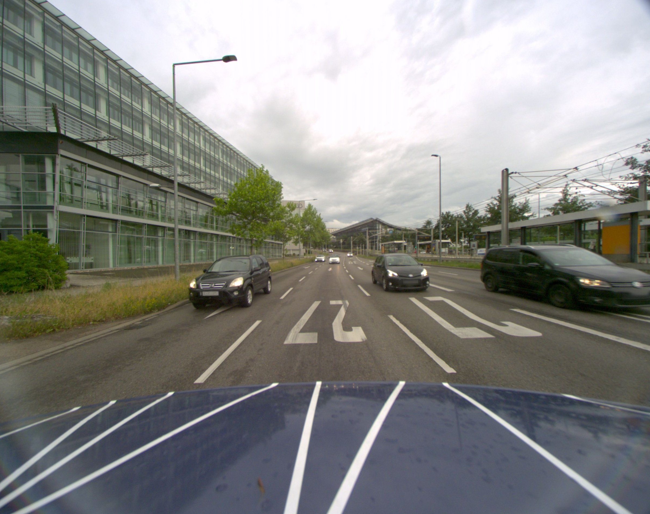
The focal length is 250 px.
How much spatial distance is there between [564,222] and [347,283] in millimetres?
12889

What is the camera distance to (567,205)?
37.7 m

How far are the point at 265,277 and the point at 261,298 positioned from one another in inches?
34.7

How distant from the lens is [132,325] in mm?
6402

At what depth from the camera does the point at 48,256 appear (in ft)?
33.5

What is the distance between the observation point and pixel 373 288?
38.5ft

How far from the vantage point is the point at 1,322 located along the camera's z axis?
5.64m

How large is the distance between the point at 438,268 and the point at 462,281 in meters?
9.81

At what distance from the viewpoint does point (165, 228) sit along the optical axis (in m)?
24.5

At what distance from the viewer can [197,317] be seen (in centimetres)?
708

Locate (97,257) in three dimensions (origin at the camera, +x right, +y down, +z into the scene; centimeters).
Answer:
(-1878, 1, 1982)

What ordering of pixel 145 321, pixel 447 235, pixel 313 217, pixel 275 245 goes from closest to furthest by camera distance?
pixel 145 321 < pixel 313 217 < pixel 275 245 < pixel 447 235

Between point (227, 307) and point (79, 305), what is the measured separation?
365 centimetres

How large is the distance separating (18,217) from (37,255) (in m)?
11.9

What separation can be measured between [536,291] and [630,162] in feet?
128

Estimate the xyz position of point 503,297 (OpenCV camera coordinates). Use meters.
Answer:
(6.09, 1.38, 8.61)

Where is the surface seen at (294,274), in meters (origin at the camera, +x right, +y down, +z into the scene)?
(-2.67, 1.52, 20.72)

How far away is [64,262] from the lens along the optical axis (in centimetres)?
1140

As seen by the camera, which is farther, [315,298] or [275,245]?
[275,245]

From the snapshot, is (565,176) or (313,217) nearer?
(565,176)

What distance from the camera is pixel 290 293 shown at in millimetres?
10922

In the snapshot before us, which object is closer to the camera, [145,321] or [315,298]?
[145,321]

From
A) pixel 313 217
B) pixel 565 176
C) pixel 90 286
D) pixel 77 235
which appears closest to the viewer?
pixel 90 286
